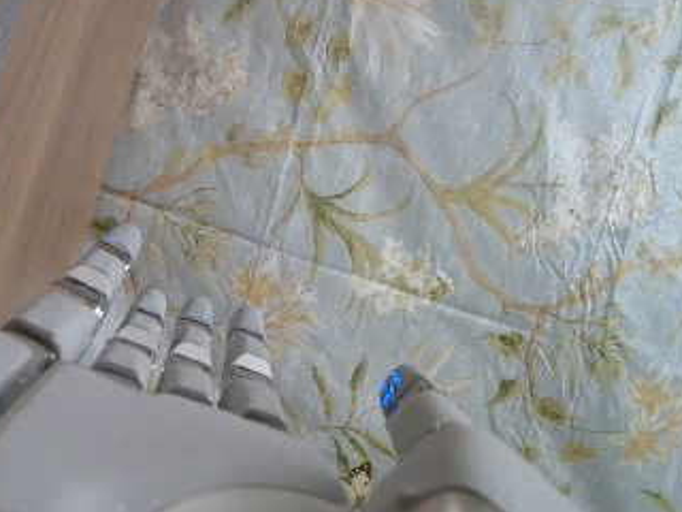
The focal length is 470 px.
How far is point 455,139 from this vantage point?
514 millimetres

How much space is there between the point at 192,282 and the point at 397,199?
0.719 ft

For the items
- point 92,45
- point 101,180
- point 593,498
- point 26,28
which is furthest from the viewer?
point 593,498

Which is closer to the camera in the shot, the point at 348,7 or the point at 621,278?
the point at 348,7

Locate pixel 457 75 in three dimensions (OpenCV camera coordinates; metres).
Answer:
(0.104, -0.161, 0.512)

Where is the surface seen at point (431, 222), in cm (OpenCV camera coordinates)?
(8.4, -3.0, 51.4)

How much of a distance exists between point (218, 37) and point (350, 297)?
27.6cm

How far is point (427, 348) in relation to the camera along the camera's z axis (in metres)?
0.522

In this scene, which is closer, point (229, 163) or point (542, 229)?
point (229, 163)

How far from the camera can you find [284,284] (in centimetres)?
47.9

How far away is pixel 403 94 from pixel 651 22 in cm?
24.8

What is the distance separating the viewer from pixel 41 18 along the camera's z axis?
231 millimetres

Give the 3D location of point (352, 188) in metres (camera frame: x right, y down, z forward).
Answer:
(0.007, -0.061, 0.494)

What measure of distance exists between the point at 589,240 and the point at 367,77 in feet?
0.886

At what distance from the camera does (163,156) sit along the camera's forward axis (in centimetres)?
45.2

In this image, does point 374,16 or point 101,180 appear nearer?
point 101,180

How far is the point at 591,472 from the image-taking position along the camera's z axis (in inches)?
22.86

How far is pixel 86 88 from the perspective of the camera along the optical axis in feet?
1.067

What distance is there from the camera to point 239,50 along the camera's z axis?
1.550ft

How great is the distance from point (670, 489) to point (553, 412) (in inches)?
6.28

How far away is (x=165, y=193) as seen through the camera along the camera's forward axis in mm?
452

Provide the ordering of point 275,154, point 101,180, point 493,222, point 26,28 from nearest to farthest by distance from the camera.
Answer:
point 26,28
point 101,180
point 275,154
point 493,222
